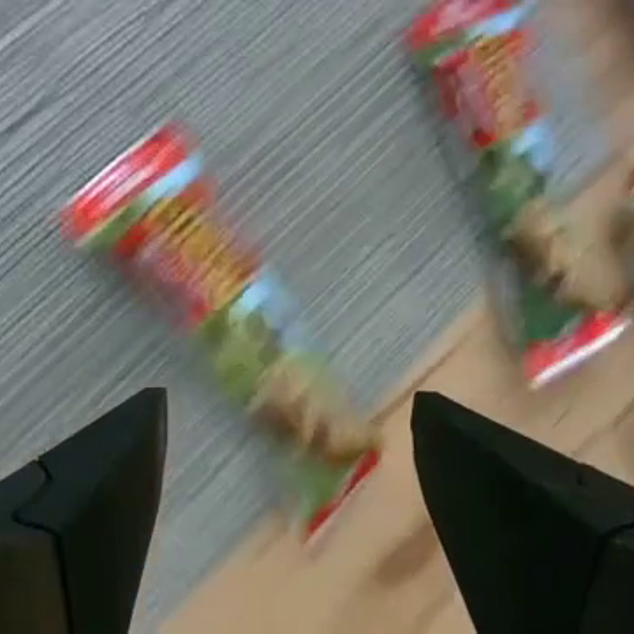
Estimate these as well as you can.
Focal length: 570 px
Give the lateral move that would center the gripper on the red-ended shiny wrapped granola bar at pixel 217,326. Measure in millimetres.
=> 18 mm to the left
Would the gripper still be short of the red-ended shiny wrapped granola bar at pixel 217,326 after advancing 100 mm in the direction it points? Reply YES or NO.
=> NO
